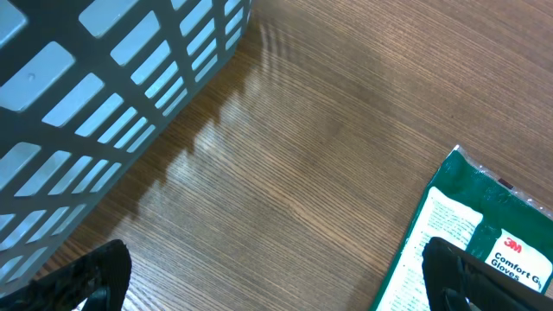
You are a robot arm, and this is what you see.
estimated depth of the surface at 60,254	232 mm.
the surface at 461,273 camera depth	73 mm.
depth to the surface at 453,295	75 mm.
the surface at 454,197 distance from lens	260 mm.
